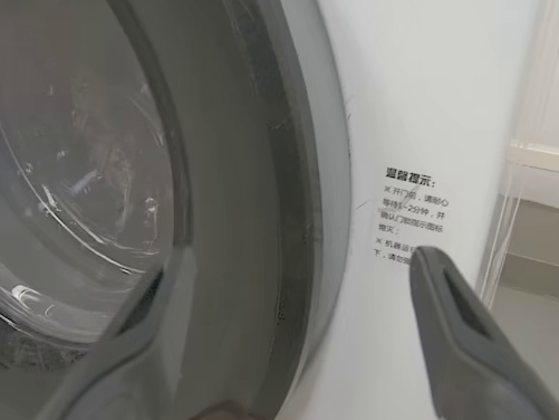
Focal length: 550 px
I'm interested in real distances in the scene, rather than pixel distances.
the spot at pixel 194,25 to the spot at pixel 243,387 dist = 17.9 centimeters
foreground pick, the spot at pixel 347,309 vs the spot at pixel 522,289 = The spot at pixel 347,309
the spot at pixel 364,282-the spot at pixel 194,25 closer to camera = The spot at pixel 194,25
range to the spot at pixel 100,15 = 29.7 centimeters
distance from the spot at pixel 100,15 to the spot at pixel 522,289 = 91.8 centimeters
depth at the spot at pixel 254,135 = 22.0 centimeters
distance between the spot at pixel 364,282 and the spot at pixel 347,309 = 2.1 centimeters
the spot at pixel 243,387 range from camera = 28.4 centimeters
